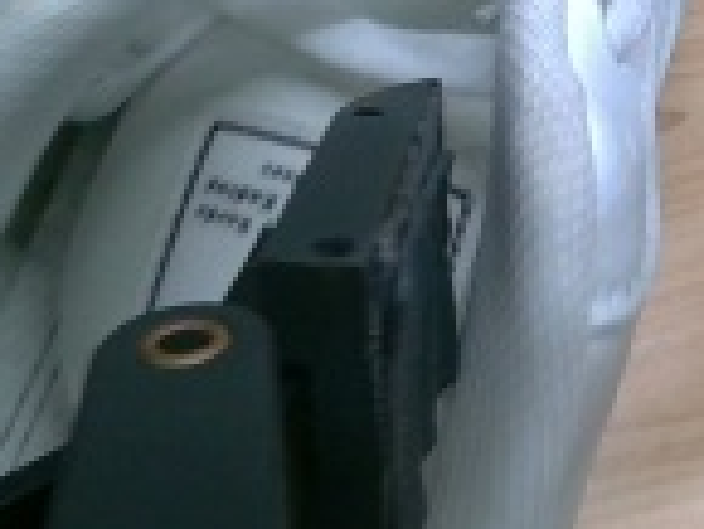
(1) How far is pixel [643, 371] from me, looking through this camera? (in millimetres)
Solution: 188 millimetres
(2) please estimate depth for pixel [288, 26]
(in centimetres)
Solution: 13.9 centimetres
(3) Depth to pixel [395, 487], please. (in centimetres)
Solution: 8.2 centimetres
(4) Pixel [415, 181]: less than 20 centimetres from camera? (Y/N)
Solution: Y
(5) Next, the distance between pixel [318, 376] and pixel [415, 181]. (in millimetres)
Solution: 20 millimetres
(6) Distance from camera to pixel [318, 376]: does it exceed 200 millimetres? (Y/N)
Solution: N
